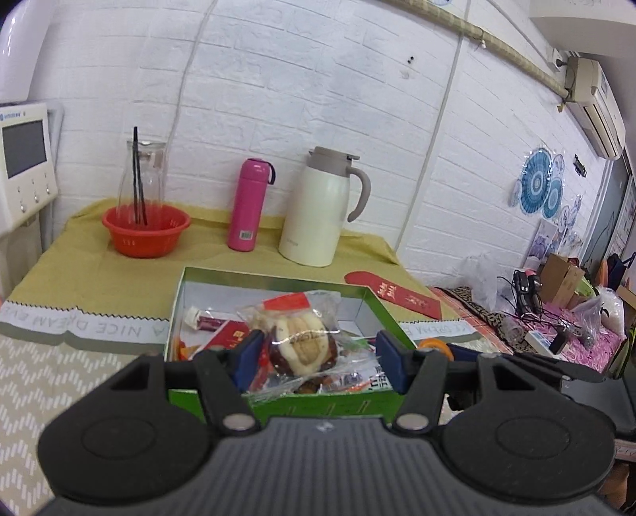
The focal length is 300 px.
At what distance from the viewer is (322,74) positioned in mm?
586

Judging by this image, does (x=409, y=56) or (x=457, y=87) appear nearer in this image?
(x=409, y=56)

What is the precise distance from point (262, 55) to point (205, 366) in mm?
662

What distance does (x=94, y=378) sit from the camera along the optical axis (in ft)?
0.724

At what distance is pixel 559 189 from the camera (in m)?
1.150

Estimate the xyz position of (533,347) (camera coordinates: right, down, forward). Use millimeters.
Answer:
(657, 268, 754)

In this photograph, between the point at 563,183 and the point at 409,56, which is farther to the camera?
the point at 563,183

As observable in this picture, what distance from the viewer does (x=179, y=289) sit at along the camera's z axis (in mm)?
309

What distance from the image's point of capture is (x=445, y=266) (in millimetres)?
1022

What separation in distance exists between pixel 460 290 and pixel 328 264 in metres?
0.606

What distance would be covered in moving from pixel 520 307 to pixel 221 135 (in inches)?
45.86

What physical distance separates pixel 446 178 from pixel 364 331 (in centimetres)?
62.7

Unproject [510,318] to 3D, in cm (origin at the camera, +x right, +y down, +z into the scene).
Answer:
(59.9, 17.9, 82.6)

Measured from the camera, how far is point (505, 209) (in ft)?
3.374

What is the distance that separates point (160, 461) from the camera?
4.1 cm

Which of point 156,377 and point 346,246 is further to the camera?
point 346,246

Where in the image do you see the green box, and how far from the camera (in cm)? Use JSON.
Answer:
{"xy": [278, 405], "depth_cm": 22.4}

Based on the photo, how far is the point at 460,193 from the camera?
0.896 metres
